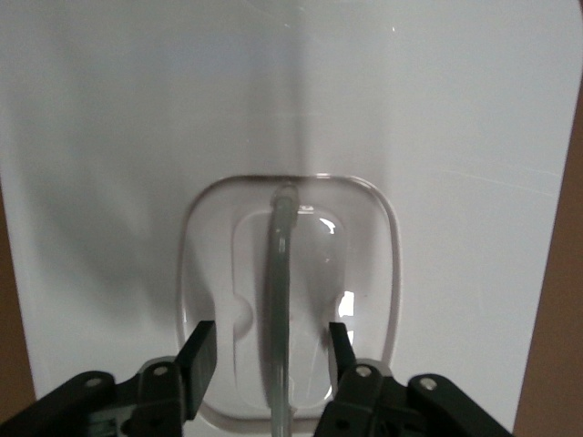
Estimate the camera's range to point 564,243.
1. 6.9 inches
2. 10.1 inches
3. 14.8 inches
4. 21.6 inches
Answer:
1.
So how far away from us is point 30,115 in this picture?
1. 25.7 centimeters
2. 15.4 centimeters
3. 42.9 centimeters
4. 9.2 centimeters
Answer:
2.
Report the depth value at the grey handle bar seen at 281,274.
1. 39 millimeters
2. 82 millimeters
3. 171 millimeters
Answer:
3.
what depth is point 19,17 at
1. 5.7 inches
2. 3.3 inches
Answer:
1.
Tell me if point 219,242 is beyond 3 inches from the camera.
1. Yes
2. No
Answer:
1.
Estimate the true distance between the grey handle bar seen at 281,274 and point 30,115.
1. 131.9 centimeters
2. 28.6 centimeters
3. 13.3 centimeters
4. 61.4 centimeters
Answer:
3.
